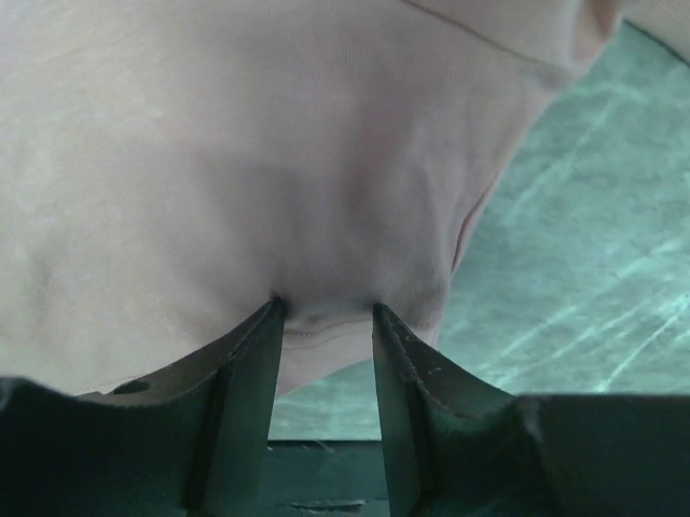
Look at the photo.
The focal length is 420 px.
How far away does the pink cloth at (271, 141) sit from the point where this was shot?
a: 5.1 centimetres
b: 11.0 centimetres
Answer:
b
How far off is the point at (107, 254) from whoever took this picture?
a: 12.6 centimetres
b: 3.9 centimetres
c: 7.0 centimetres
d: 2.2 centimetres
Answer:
a
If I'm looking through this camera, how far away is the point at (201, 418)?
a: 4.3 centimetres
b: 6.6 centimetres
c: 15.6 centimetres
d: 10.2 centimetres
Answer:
b
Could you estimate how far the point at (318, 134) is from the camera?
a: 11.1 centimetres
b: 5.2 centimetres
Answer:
a
